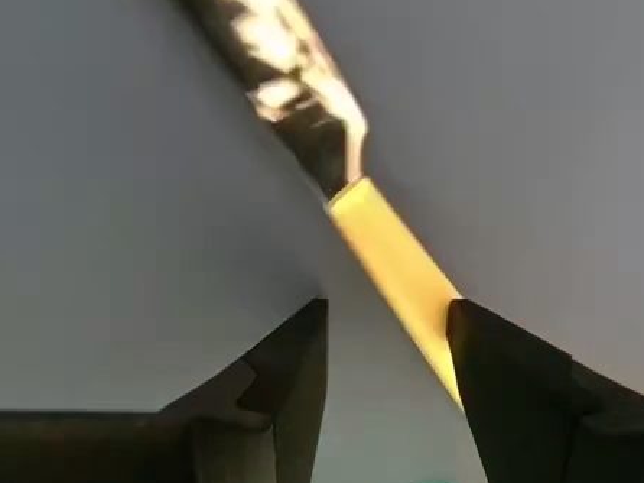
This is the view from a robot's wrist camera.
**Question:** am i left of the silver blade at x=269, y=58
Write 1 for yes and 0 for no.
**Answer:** 0

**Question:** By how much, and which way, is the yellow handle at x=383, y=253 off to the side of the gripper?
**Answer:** Left: 0.002 m

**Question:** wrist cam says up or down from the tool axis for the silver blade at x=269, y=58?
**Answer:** Up

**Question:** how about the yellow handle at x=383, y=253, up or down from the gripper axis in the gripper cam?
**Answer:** Up

